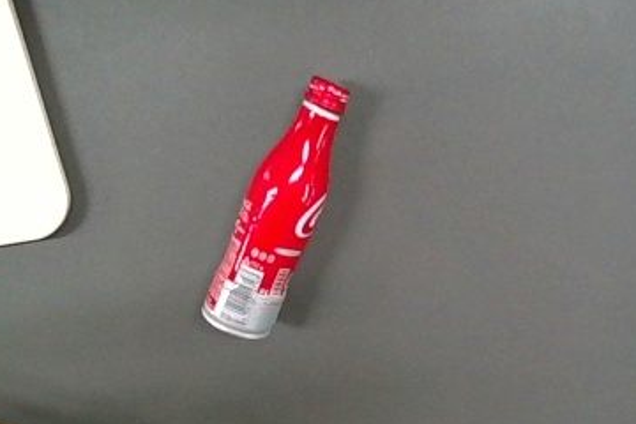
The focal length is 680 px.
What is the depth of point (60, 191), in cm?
49.8
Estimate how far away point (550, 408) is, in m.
0.548
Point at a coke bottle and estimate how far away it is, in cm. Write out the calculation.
Location: (285, 200)
Edge pixels: (229, 331), (333, 83)
Apparent size = √((333 − 229)² + (331 − 83)²) = 269 px
Physical size ≈ 18.4 cm
Depth = focal length × physical size / apparent size = 680 × 18.4 / 269 = 46.5 cm
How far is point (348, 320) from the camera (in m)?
0.528
